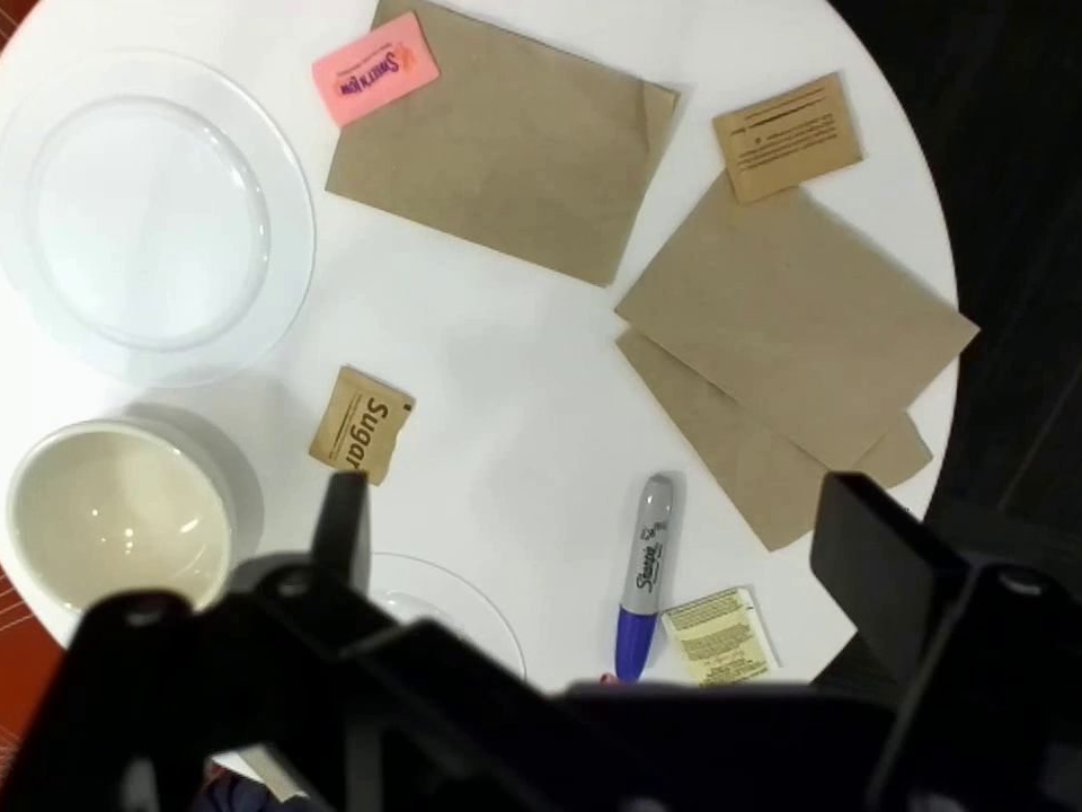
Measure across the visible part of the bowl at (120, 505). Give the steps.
Actual span ≈ 12.8 cm
Edges: (8, 519), (232, 509)
Apparent span = √((232 − 8)² + (519 − 509)²) = 224 px
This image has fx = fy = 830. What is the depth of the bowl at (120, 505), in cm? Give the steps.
Depth = focal length × actual span / apparent span = 830 × 12.8 / 224 = 47.4 cm
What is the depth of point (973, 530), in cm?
132.0
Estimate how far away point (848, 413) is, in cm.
47.5
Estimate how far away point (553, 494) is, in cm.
50.3
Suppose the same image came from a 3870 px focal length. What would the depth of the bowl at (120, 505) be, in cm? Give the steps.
Depth = focal length × actual span / apparent span = 3870 × 12.8 / 224 = 221.1 cm
